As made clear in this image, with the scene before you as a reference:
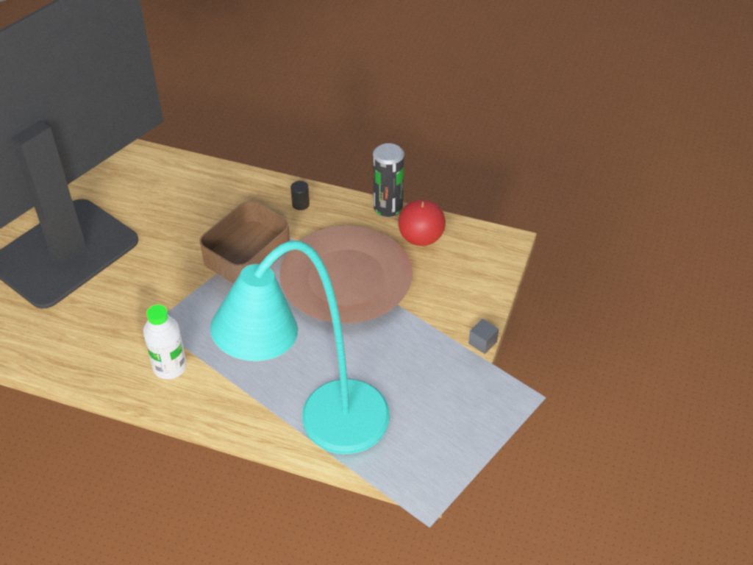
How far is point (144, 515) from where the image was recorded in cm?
240.0

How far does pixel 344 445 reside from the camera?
154.2 centimetres

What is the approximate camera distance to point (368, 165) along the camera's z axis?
10.475 feet

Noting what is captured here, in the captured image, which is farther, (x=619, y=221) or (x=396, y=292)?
(x=619, y=221)

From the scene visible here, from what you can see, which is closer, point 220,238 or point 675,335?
point 220,238

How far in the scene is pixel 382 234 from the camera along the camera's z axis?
6.022ft

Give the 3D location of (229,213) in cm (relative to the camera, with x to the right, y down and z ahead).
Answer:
(-25.5, -11.9, 182.2)

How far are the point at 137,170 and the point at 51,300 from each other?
343mm

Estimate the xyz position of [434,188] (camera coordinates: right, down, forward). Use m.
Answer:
(0.173, -0.278, 3.125)

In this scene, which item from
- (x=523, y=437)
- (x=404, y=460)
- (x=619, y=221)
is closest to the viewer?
(x=404, y=460)

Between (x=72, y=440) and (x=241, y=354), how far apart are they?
141.9 cm

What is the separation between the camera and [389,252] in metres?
1.811

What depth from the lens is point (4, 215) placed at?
167.3 cm

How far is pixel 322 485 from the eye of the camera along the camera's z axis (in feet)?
8.038

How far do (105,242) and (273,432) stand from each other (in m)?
0.500

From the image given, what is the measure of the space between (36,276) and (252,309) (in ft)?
2.243

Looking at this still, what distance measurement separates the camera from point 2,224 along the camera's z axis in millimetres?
1678
